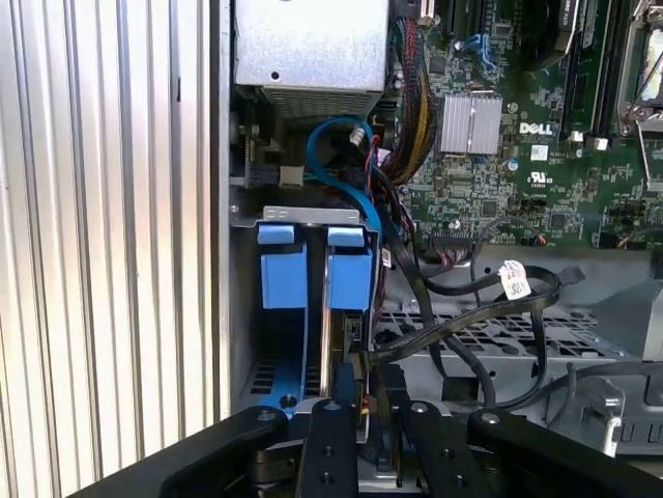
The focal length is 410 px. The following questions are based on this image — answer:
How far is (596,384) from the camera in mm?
223

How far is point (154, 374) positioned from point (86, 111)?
0.23 meters

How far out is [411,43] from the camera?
0.23m

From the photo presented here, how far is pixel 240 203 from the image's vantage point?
20.2cm

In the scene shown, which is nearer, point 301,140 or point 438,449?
point 438,449

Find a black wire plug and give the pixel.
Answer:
[359, 364]

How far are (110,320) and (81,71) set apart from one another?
8.18 inches

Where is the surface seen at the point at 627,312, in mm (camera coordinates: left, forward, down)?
(-204, 280, 41)

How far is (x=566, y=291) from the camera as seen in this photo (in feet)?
1.16

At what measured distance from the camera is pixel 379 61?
0.17 meters

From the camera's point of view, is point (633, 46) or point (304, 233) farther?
point (633, 46)

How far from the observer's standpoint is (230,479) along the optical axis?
9.6 cm

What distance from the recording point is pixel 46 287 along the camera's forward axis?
35.3cm

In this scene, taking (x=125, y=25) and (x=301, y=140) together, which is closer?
(x=301, y=140)

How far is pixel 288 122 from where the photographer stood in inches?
10.00

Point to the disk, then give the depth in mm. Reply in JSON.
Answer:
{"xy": [327, 311], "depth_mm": 202}

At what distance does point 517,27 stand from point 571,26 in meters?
0.07

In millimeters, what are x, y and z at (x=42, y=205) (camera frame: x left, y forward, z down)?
(243, 340, -40)

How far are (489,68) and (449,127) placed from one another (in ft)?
0.17
